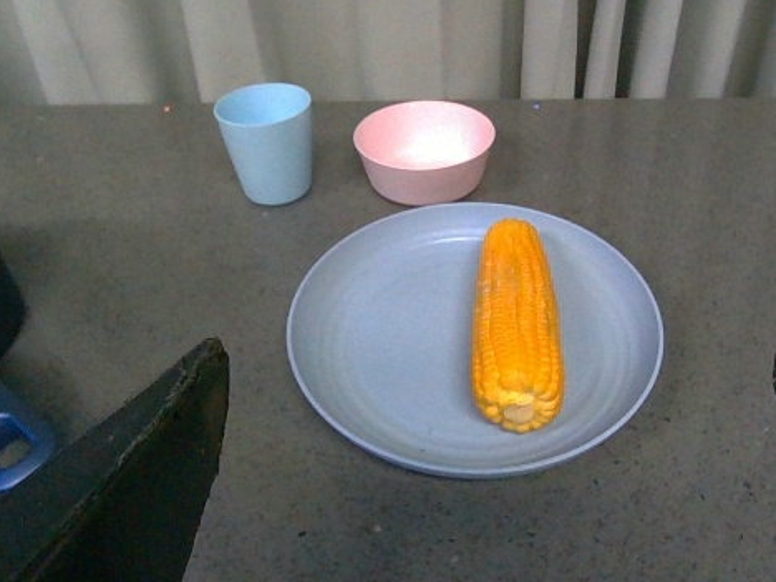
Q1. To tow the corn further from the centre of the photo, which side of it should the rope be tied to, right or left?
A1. Right

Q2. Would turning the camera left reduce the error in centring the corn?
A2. No

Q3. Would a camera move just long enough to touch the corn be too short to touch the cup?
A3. Yes

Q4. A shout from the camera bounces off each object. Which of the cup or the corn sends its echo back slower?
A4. The cup

